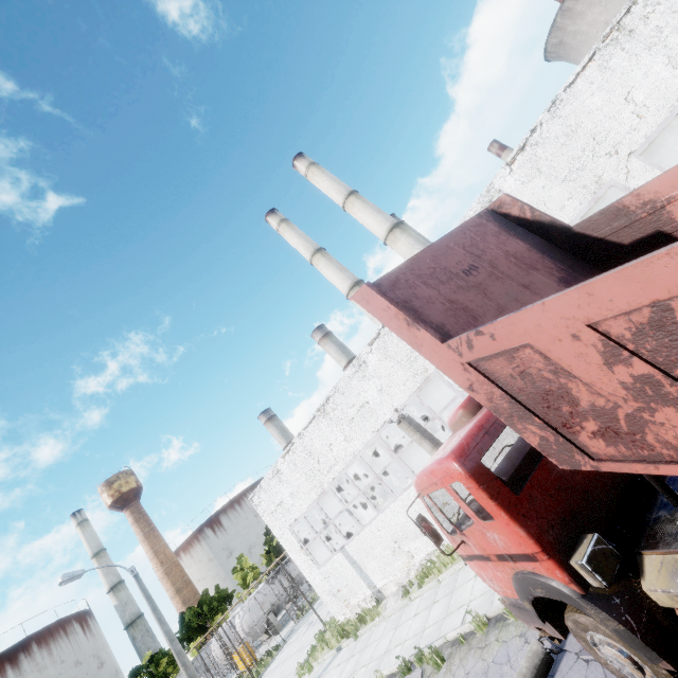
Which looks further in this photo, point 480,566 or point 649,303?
point 480,566

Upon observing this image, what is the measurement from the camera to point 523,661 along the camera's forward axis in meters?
5.87

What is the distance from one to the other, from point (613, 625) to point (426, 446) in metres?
4.05

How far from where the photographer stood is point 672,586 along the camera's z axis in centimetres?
355

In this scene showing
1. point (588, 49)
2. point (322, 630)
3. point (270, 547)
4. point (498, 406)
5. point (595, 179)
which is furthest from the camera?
point (588, 49)

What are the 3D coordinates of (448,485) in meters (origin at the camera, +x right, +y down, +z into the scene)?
(1.60, 2.14, 4.95)

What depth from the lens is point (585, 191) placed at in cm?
1013

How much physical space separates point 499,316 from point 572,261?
1.77 m

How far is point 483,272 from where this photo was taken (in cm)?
443

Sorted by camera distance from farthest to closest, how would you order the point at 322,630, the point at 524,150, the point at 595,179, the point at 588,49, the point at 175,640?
the point at 588,49
the point at 322,630
the point at 175,640
the point at 524,150
the point at 595,179

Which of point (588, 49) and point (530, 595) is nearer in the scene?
point (530, 595)

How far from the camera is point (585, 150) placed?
10031 mm

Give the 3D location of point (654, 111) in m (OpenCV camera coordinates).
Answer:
(8.55, -6.16, 9.20)

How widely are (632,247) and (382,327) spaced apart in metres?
9.92

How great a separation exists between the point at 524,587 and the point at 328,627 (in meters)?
17.3

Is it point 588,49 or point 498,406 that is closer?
point 498,406

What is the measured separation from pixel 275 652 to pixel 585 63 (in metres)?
36.2

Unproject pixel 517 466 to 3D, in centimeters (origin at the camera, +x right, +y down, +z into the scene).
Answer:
(338, 242, 643)

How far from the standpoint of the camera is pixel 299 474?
56.6 ft

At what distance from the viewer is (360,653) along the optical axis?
12812 mm

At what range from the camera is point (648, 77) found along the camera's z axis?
30.1ft

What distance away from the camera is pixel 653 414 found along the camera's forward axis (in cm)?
218

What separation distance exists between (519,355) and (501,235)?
2913 mm
